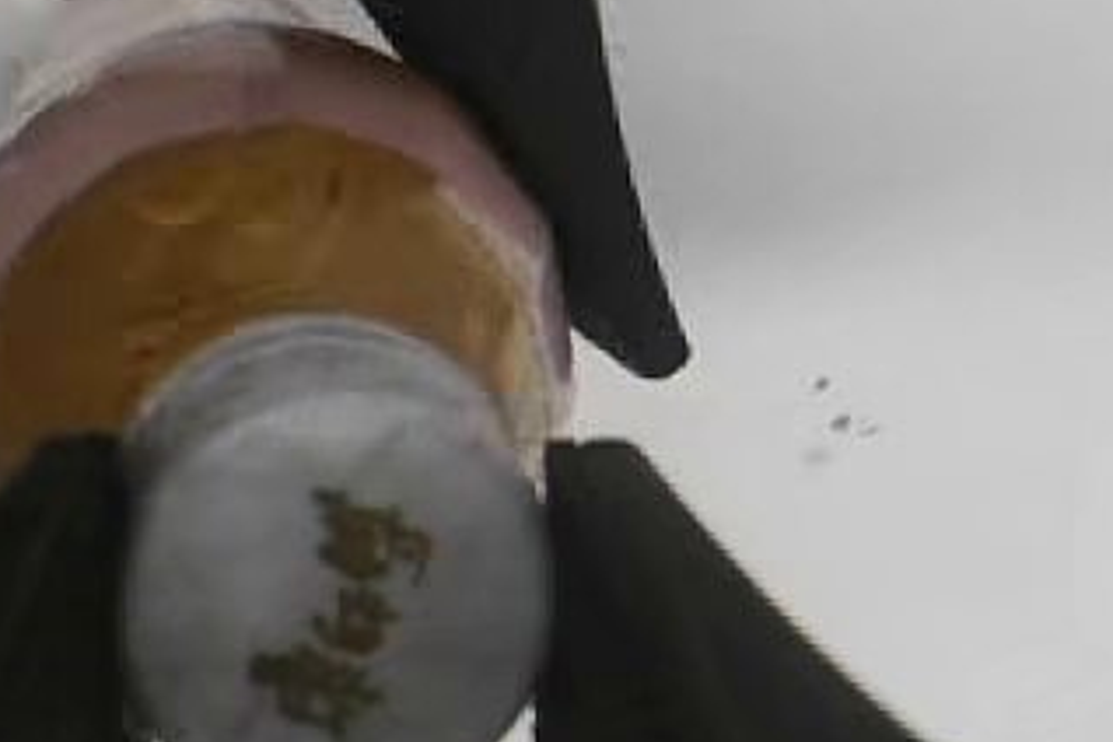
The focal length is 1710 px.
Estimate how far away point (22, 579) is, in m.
0.10
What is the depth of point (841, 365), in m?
0.34
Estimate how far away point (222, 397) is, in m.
0.11
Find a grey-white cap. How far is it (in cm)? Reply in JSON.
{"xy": [334, 603], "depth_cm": 10.8}
